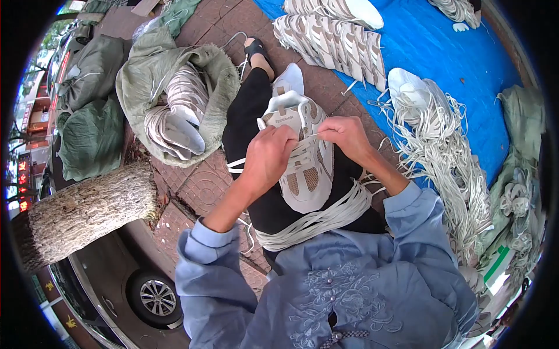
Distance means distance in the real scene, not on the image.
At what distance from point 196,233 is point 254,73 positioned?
50.7 cm

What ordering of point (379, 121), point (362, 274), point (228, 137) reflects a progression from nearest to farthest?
point (362, 274), point (228, 137), point (379, 121)

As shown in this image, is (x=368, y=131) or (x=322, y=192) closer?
(x=322, y=192)

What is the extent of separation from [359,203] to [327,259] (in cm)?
13.8

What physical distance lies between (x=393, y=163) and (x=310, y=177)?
1.680ft

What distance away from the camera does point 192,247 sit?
25.0 cm

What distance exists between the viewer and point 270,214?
0.404 metres

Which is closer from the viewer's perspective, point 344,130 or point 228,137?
point 344,130

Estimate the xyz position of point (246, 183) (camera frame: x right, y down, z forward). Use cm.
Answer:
(-4.8, 1.4, 25.4)

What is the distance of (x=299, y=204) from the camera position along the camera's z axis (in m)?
0.330

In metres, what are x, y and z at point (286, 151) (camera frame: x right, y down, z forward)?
(0.008, -0.033, 0.260)

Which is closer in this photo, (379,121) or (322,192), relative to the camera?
(322,192)

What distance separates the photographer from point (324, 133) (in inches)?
11.88

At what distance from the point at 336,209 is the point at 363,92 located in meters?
0.504

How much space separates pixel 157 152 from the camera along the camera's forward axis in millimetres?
626

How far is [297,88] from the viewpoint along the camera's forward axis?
2.090 feet

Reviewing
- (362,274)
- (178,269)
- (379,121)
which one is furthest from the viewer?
(379,121)

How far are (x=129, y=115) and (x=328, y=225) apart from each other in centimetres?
90.0

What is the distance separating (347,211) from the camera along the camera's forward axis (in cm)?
34.5

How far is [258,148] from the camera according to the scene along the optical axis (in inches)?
9.78

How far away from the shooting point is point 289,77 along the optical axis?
2.022 ft

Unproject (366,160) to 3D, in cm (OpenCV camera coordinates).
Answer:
(14.5, -2.2, 27.8)

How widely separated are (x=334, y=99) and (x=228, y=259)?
64.1cm
